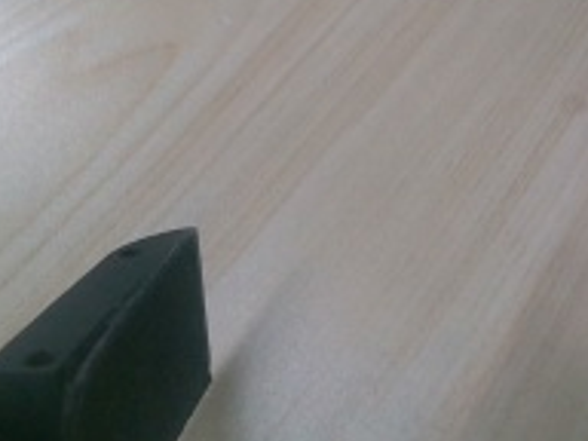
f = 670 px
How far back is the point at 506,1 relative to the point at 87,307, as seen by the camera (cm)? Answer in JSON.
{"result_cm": 9.3}
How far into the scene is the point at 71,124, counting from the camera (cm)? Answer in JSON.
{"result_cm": 15.4}
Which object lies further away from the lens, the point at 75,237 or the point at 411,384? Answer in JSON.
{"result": "point at 75,237"}
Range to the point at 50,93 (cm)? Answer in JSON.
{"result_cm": 15.9}
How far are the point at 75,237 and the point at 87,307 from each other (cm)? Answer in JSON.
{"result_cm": 6.4}
